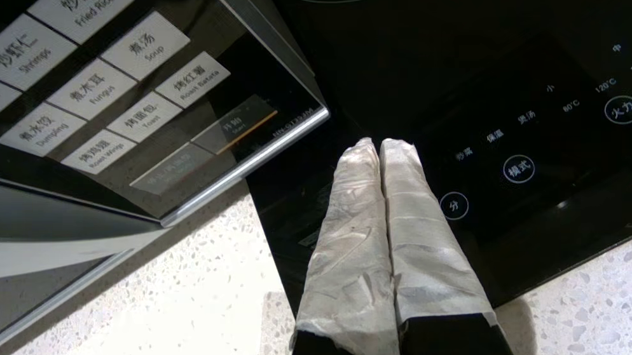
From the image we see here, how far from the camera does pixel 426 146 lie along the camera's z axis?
198mm

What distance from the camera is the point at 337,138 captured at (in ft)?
0.723

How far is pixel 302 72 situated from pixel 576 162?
0.124m

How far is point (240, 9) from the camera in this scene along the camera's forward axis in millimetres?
141

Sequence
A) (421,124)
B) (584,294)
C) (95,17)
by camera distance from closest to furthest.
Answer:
(95,17)
(584,294)
(421,124)

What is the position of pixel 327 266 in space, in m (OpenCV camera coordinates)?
(0.003, 0.019, 0.086)

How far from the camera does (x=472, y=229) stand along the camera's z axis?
0.177 meters

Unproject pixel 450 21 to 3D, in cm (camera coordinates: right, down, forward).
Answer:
(7.2, -8.3, 21.6)

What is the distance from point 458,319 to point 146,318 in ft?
0.727

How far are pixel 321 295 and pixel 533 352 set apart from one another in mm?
121

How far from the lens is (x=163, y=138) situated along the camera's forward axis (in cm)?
16.6

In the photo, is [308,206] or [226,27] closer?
[226,27]

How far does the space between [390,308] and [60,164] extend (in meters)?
0.136

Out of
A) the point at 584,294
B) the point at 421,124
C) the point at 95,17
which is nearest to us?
the point at 95,17

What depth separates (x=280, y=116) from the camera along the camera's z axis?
18.5cm

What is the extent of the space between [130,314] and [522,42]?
10.44 inches

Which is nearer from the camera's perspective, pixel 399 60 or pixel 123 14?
pixel 123 14

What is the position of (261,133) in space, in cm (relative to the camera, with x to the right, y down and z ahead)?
(-2.4, -2.0, 18.9)

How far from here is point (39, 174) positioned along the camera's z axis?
0.509ft

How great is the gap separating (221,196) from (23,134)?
0.389 feet

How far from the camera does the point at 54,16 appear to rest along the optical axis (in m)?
0.114

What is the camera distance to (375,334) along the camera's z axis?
7.2 cm
